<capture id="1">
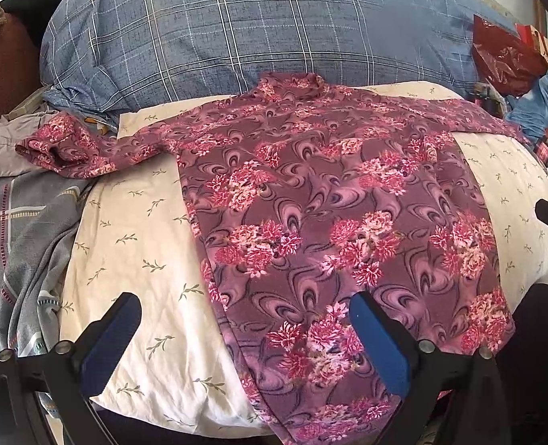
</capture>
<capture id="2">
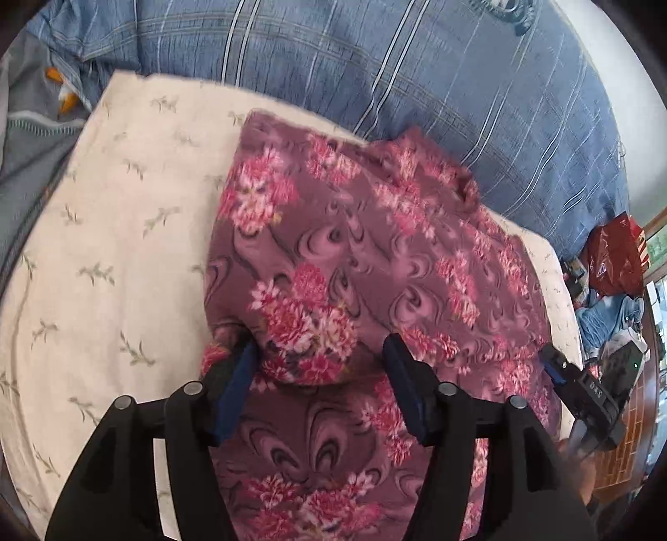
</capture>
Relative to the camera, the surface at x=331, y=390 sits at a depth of 12 centimeters.
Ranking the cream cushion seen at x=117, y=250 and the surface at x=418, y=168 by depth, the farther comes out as the surface at x=418, y=168.
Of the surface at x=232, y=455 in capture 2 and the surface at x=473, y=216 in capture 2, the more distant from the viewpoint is the surface at x=473, y=216 in capture 2.
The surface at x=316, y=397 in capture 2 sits 11 centimeters from the camera.
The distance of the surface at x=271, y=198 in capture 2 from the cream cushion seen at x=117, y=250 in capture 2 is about 11 centimeters.
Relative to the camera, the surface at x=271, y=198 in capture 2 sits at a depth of 14 centimeters.
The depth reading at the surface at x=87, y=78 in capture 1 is 33 centimeters.
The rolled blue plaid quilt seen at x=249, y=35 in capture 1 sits 38 centimeters from the camera.
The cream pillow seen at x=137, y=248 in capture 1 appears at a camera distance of 21 centimeters.
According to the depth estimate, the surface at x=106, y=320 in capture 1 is 7 centimeters from the camera.
